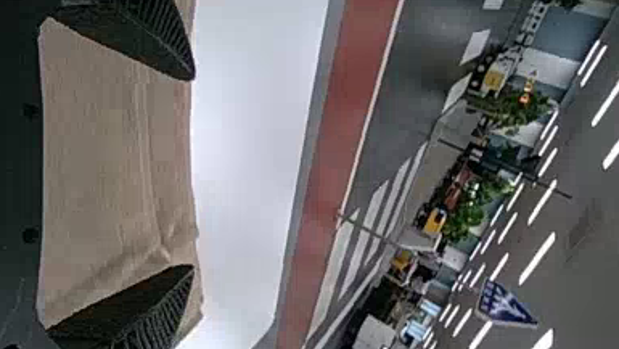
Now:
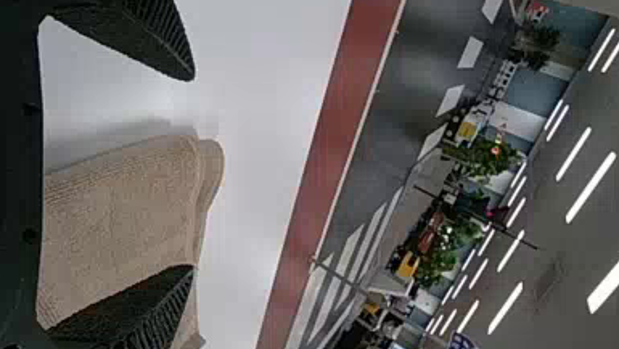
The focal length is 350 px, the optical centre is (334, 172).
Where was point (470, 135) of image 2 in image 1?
[497, 84]
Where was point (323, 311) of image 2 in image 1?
[353, 265]
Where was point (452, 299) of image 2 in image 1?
[481, 255]
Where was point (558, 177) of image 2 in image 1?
[594, 123]
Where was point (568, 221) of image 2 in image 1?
[605, 167]
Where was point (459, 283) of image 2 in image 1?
[487, 239]
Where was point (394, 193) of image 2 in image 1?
[418, 149]
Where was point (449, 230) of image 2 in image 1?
[476, 186]
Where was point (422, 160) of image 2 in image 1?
[446, 112]
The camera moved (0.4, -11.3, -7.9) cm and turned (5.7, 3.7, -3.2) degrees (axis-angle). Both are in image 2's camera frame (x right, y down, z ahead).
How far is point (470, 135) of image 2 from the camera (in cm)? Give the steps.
In image 1: (497, 84)
Lens distortion: small
With the camera's turn undone = (497, 84) rotated by (-5.7, -3.7, 3.2) degrees = (471, 130)
Shift in y = 130 - 135 = -5 px, too small to triangulate
Depth by eye ≈ 834.3 cm
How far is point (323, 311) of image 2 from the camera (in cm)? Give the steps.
In image 1: (353, 265)
Lens distortion: small
With the camera's turn undone = (353, 265) rotated by (-5.7, -3.7, 3.2) degrees = (324, 304)
Shift in y = 304 - 311 = -7 px, too small to triangulate
Depth by eye ≈ 565.5 cm
